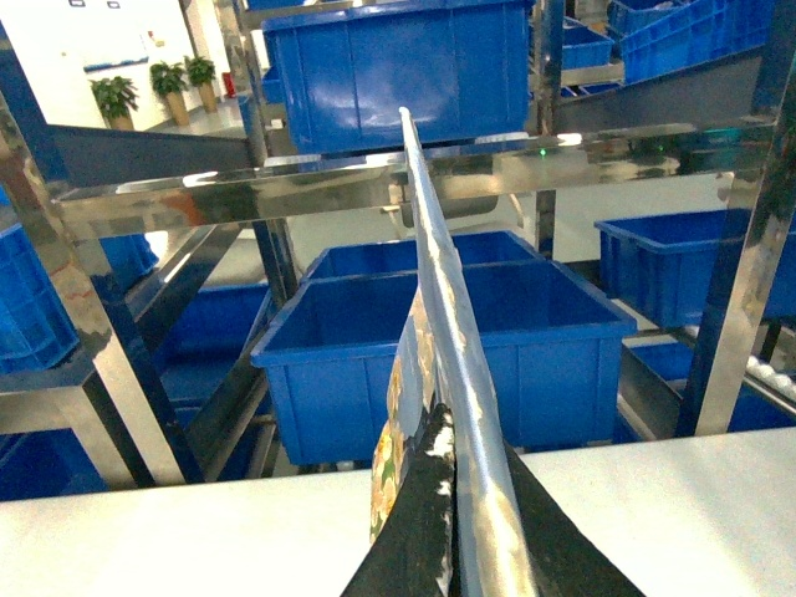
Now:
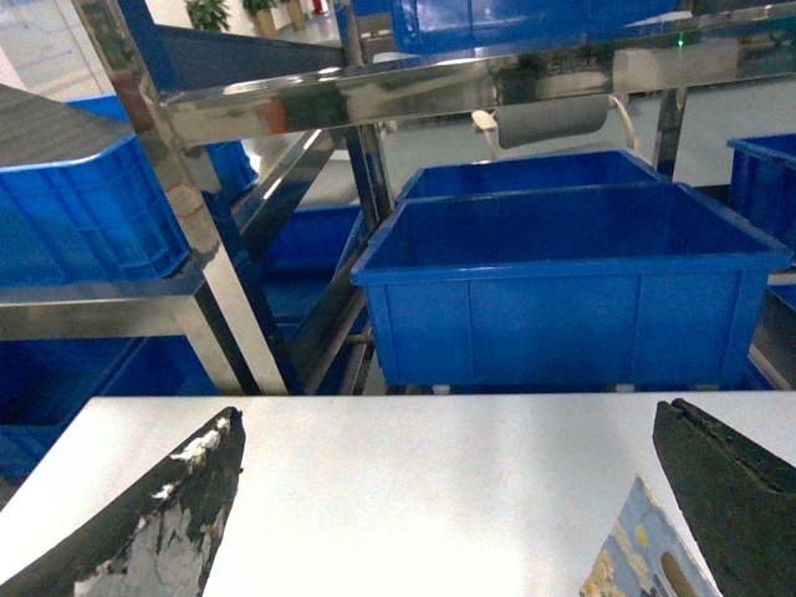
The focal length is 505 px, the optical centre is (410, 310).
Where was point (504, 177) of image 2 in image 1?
[404, 256]
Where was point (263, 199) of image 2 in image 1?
[163, 283]
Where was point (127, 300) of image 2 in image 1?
[5, 394]
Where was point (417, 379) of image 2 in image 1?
[320, 457]
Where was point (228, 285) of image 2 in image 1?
[120, 373]
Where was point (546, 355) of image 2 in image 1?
hidden
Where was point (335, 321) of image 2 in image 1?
[239, 402]
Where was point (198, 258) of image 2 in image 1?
[88, 346]
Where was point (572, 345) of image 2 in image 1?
hidden
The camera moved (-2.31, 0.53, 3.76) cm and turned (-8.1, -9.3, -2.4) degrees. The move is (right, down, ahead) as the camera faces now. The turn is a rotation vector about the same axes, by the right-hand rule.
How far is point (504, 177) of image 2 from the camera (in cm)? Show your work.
Same point in image 1: (404, 256)
Lens distortion: small
Corrected for the turn = (404, 256) rotated by (8.1, 9.3, 2.4) degrees = (491, 182)
Parallax in x = 491 − 504 = -13 px
Pixels from centre = 491 − 410 = 81 px
Depth = (focal length × move right − pixels from centre × move ahead) / parallax = (505 × (-2.31) − 81 × 3.76) / (-13) = (-1166.55 − 304.56) / (-13) = -1471.11 / (-13) = 113.2 cm
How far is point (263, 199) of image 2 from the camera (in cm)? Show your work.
Same point in image 1: (163, 283)
Lens distortion: small
Corrected for the turn = (163, 283) rotated by (8.1, 9.3, 2.4) degrees = (257, 206)
Parallax in y = 206 − 199 = 7 px, too small to triangulate
Depth by eye ≈ 75.2 cm
